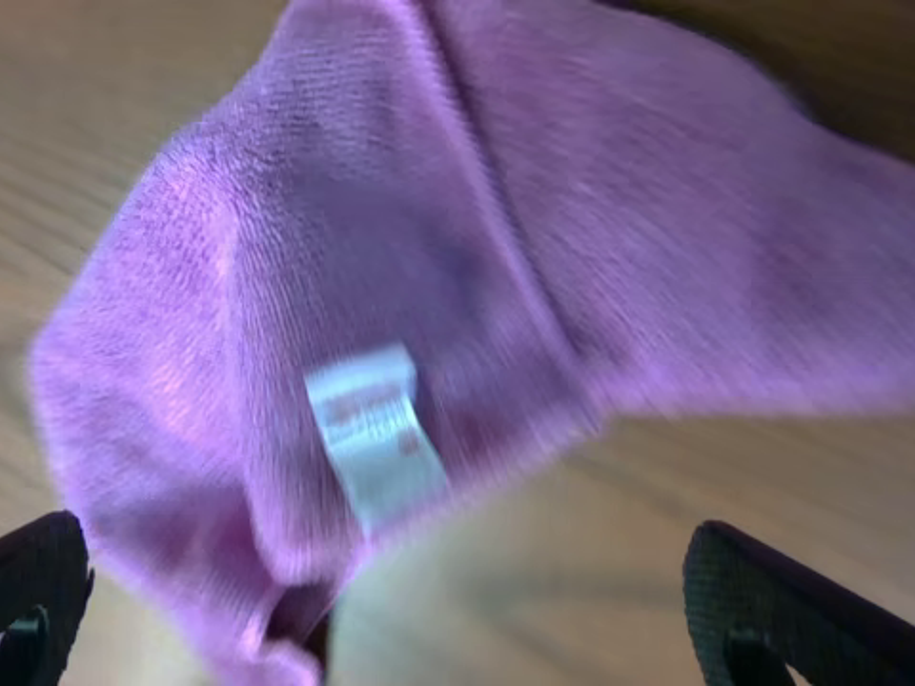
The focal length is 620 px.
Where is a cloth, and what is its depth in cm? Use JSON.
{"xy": [506, 183], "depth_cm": 15.5}
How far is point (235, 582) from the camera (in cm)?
20.5
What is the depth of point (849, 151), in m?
0.137
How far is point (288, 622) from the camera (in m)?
0.216
